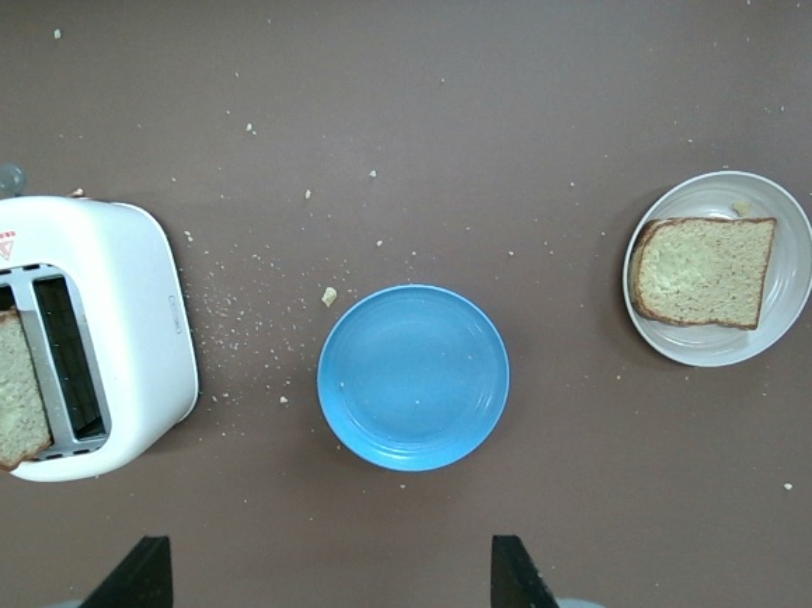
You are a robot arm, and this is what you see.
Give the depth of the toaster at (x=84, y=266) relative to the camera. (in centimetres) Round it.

Approx. 40 centimetres.

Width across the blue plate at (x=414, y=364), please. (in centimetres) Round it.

Approx. 20 centimetres.

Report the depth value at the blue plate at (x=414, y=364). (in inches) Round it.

Approx. 23 inches.

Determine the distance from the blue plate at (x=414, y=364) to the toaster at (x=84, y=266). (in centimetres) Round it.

Approx. 32 centimetres.

